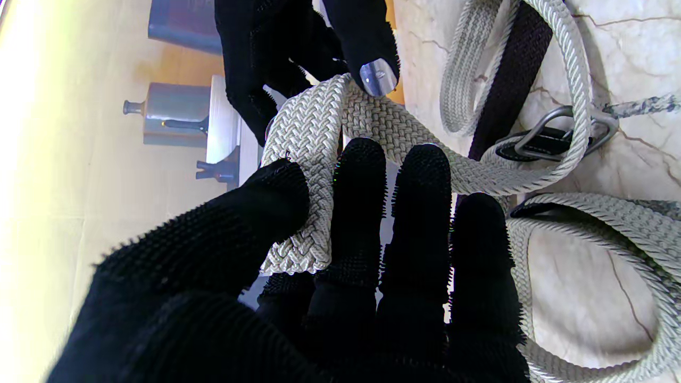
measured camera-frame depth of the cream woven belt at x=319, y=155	0.12 m
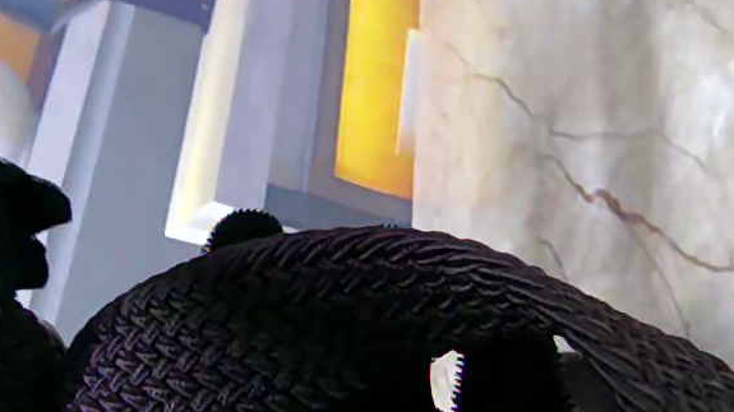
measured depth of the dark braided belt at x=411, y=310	0.09 m
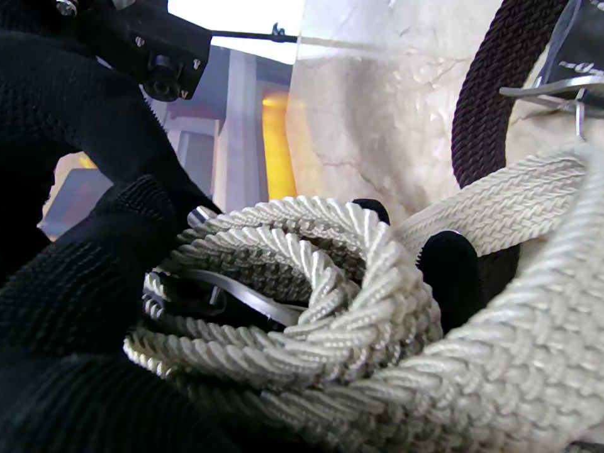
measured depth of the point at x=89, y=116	0.10 m
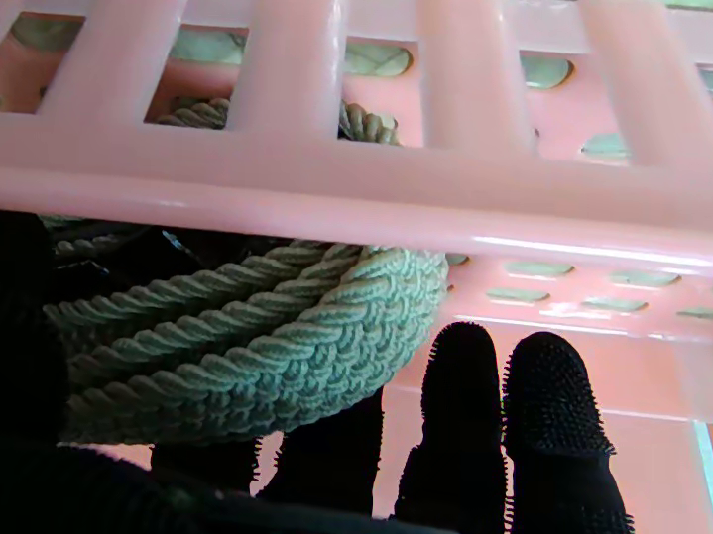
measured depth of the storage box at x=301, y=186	0.06 m
